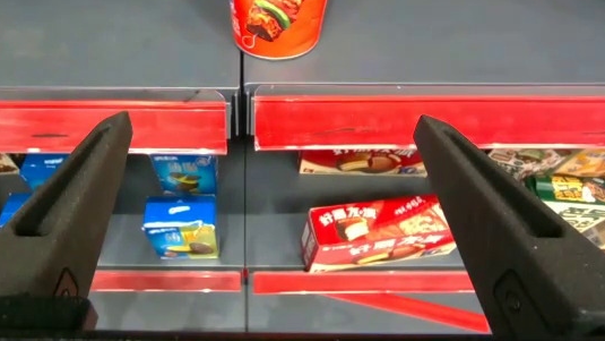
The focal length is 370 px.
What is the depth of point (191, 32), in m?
0.284
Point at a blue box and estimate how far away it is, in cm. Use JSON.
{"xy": [179, 220], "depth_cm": 45.2}
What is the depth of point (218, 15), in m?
0.296
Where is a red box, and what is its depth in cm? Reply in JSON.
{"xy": [362, 233], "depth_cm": 46.3}
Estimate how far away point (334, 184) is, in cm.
59.4
